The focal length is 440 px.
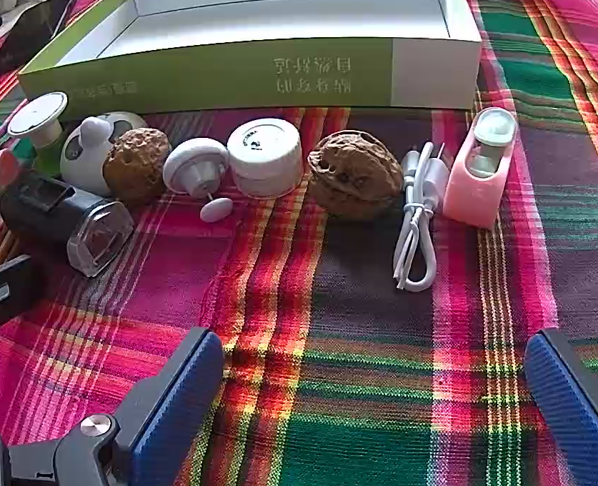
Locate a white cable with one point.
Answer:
(417, 225)

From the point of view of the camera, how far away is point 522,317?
0.118 m

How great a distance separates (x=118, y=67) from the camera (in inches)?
7.41

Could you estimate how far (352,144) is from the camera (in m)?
0.135

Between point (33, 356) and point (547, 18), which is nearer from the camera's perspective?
point (33, 356)

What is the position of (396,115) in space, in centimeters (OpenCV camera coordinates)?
(4.2, -5.6, 18.3)

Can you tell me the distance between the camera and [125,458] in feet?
0.228

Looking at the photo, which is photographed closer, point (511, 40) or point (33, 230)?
point (33, 230)

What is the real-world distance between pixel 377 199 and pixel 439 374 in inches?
2.25

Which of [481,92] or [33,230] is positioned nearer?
[33,230]

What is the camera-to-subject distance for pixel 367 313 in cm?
12.8

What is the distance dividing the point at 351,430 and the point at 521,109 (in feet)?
0.520

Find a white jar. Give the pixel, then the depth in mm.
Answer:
[265,157], 149 mm

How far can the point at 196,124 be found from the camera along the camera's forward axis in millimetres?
200

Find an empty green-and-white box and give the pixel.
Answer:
[260, 75]

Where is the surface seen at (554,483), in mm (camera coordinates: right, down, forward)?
(62, 63, 86)

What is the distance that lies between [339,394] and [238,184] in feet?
0.278

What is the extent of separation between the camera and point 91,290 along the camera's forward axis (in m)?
0.147

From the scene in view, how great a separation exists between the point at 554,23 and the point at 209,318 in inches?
11.14

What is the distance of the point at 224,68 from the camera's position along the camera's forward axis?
0.181 m
